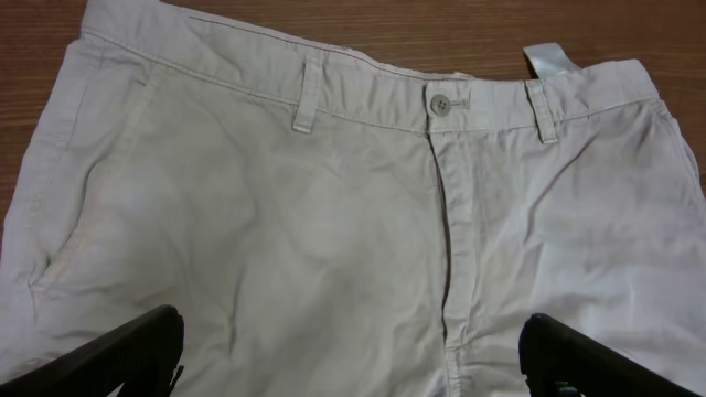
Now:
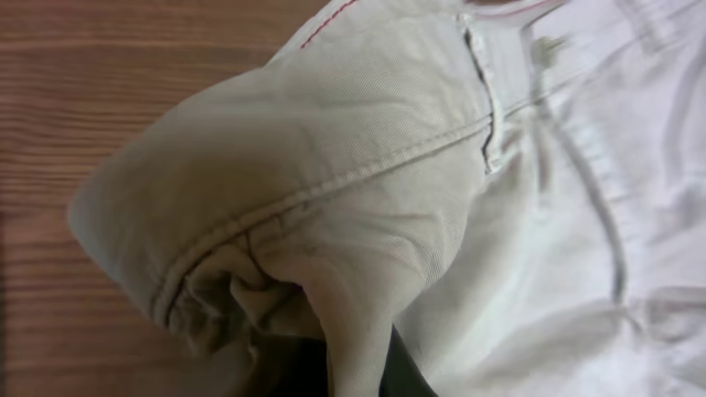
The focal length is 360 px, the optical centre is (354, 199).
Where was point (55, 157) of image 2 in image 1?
out of view
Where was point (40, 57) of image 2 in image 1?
out of view
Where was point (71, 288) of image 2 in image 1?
out of view
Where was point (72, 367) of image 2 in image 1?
out of view
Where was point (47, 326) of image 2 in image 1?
out of view
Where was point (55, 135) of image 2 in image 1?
out of view
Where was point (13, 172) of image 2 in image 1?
out of view
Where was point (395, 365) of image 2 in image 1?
on the gripper
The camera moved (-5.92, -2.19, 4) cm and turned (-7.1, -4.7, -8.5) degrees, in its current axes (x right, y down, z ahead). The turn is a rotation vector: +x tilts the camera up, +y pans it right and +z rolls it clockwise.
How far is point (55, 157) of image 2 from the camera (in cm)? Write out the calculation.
Match in image 1: out of view, so can't triangulate
Depth by eye ≈ 18.6 cm
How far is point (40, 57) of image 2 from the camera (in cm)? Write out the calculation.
Match in image 1: out of view, so can't triangulate
Depth by eye ≈ 18.4 cm
